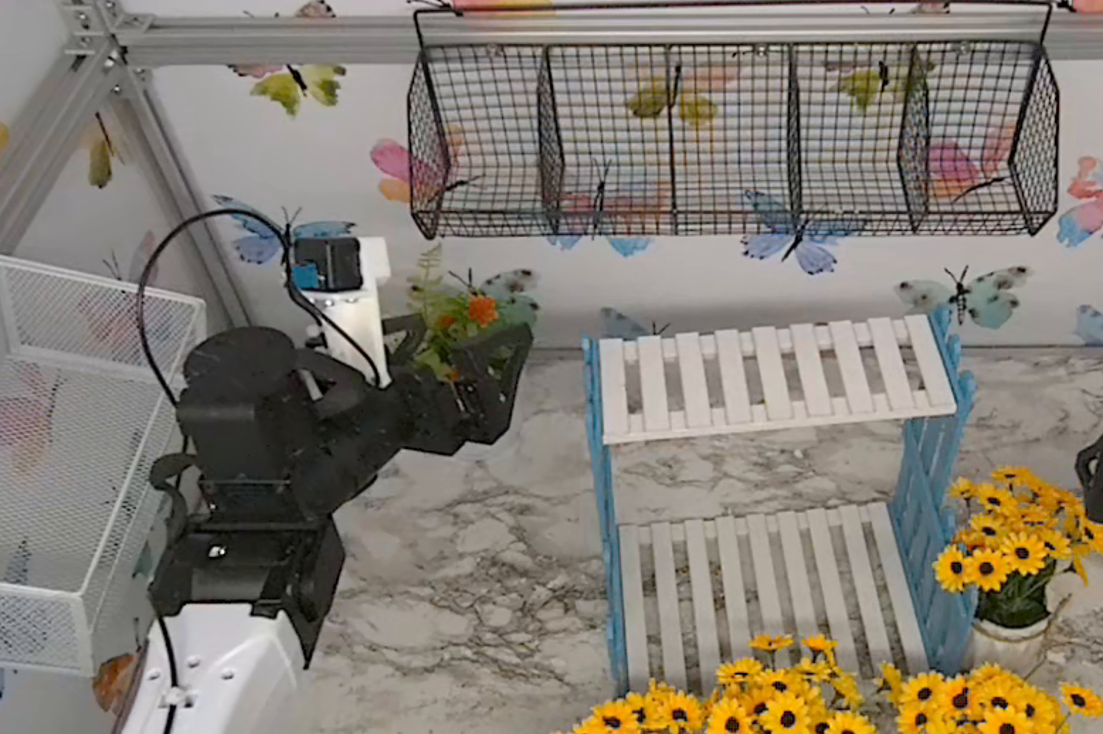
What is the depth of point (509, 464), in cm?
113.6
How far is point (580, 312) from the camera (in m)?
1.239
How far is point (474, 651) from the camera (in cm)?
99.4
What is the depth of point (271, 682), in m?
0.532
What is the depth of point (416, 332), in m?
0.763
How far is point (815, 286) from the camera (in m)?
1.213
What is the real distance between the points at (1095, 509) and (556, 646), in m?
0.503
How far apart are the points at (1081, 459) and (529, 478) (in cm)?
57.0
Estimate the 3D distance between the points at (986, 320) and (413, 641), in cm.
72.9
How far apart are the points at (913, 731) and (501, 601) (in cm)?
42.5
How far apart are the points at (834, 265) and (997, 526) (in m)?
0.416
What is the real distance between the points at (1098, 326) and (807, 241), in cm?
37.3
